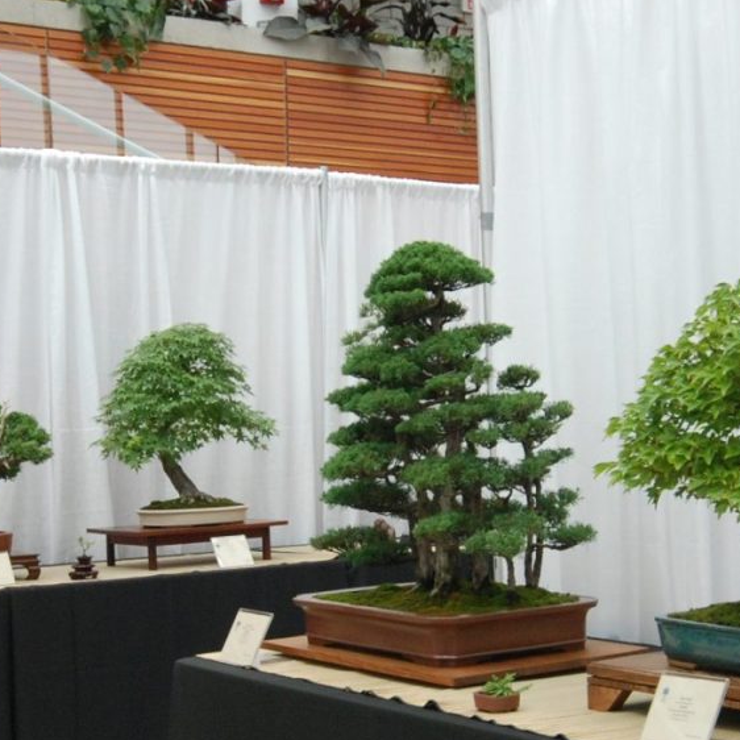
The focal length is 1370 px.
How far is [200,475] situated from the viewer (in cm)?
440

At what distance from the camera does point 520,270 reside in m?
2.60

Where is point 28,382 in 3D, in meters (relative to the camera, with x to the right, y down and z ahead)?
(-1.04, 0.04, 4.21)

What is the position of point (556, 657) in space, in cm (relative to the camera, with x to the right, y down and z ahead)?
(28, 44, 207)

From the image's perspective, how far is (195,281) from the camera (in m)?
4.48

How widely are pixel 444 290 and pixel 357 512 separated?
98.2 inches

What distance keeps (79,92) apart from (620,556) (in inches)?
112

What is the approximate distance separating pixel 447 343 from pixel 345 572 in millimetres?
2017

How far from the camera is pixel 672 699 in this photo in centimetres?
157

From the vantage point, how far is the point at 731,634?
5.22ft

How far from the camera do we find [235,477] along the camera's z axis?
4480 millimetres

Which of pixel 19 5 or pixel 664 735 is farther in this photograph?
pixel 19 5

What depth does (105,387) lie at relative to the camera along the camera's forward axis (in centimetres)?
431

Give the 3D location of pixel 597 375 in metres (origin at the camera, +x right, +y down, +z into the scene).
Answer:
(0.41, 0.01, 2.45)

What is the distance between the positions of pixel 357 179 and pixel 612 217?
8.04 ft

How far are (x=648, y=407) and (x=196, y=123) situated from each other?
5538mm

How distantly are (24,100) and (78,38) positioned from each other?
2556 millimetres

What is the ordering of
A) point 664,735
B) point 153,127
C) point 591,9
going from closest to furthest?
point 664,735, point 591,9, point 153,127

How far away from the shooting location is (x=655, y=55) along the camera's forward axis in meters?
2.35

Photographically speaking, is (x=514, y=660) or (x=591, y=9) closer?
(x=514, y=660)

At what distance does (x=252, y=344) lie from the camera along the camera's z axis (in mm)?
4565

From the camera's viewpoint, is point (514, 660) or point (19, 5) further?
point (19, 5)

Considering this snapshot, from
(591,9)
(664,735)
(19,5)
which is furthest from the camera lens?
(19,5)
